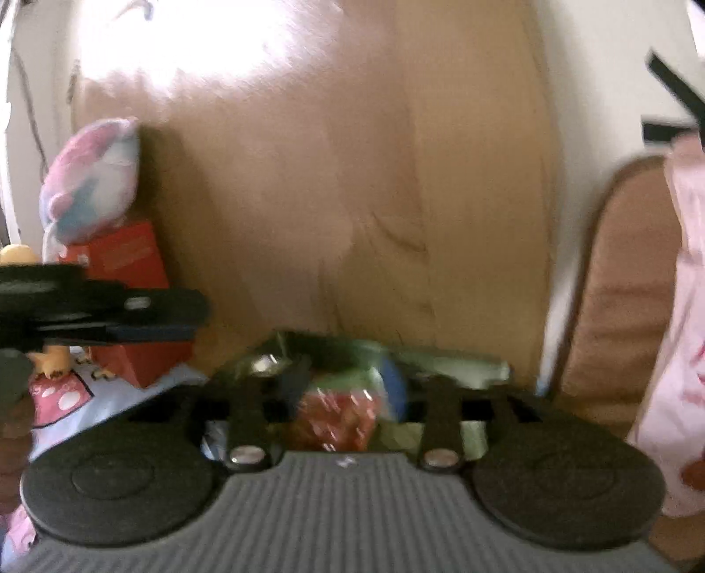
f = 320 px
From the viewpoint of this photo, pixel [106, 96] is 34.1 cm away.
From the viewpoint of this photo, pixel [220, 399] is 7.9 cm away.
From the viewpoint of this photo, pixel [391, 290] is 26.7 cm away.
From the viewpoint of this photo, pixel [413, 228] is 23.1 cm away.
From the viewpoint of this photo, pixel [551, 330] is 22.6 cm away.
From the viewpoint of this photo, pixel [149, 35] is 26.8 cm away.
